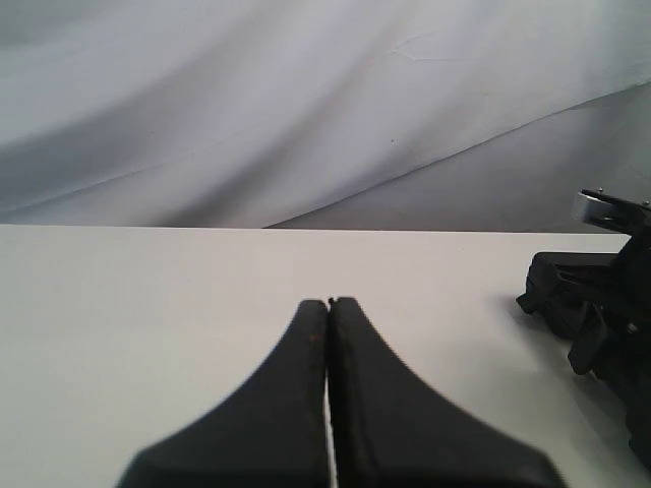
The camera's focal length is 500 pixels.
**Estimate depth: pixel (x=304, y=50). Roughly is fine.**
85 cm

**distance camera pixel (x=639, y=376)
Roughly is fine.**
37 cm

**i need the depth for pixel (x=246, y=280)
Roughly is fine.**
58 cm

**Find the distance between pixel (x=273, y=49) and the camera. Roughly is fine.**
85 cm

